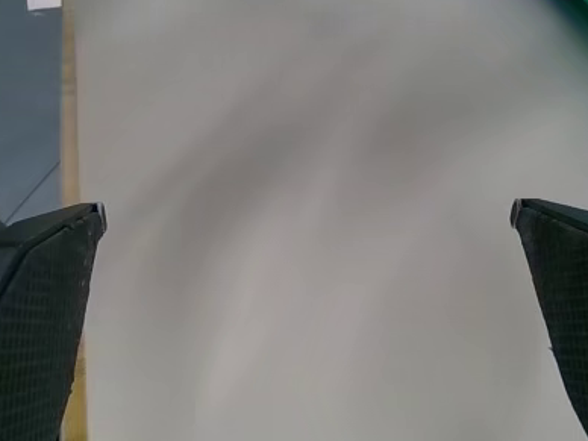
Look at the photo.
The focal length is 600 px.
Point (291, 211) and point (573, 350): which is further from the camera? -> point (291, 211)
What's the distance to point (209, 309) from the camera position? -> 161 millimeters
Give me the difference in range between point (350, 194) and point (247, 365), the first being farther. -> 38 millimeters
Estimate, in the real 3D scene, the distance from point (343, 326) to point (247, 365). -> 27 millimeters
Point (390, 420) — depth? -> 147 millimeters
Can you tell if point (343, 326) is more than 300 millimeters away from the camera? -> no
